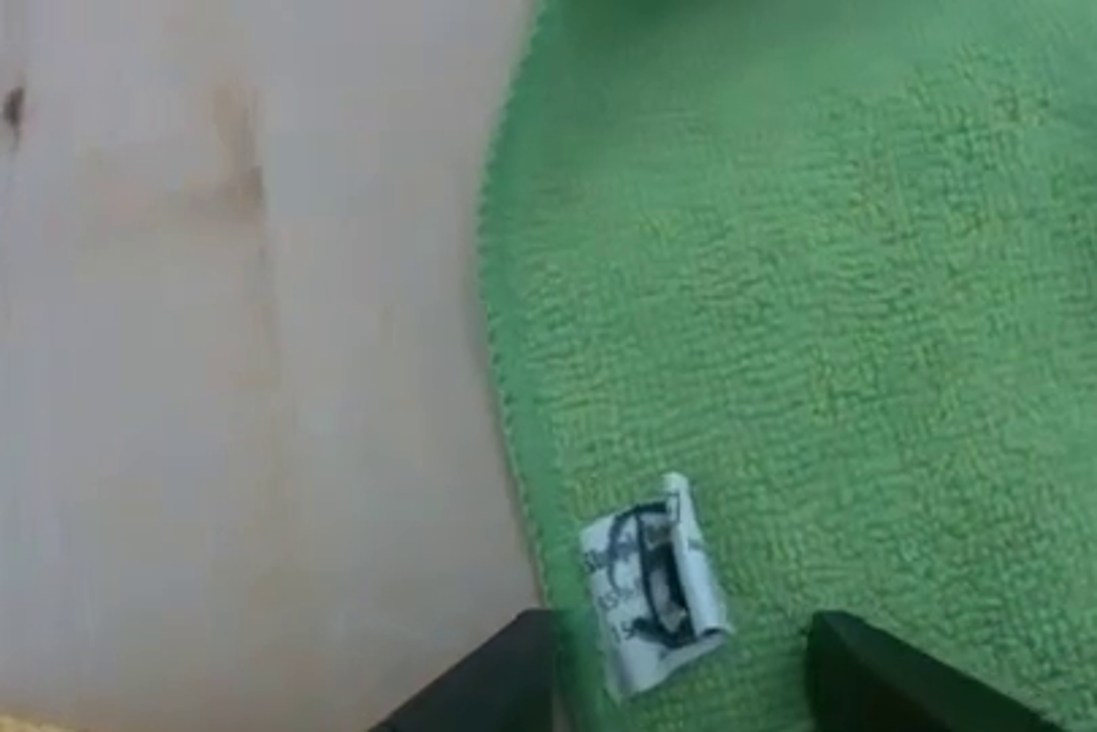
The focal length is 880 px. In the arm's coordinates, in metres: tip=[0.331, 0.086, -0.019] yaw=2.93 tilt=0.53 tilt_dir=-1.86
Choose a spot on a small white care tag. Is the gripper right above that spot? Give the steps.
Small white care tag: at (651, 589)
Where the gripper would land: (677, 641)
Offset right in the picture ≈ -0.003 m
Offset up in the picture ≈ 0.006 m
Picture right, in the arm's axes = (cos(yaw), sin(yaw)) = (cos(2.93), sin(2.93)) = (-0.978, 0.210)
Picture up, in the arm's axes = (-sin(yaw), cos(yaw)) = (-0.210, -0.978)
Move = offset right * picture right + offset up * picture up = -0.003 * (-0.978, 0.210) + 0.006 * (-0.210, -0.978) = (0.002, -0.006) m
Target = tip + move = (0.331, 0.086) + (0.002, -0.006) = (0.333, 0.080) m
Length of the move = sqrt(0.002^2 + (-0.006)^2) = 0.006 m
Lined up (within 0.02 m)? 0.006 < 0.02, so yes
